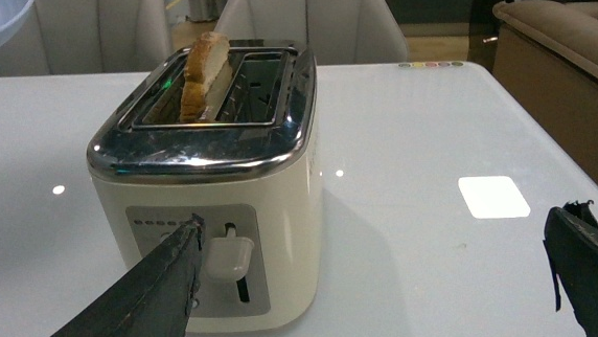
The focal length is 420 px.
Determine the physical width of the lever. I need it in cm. 2.6 centimeters.
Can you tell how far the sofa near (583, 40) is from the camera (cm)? 120.2 centimeters.
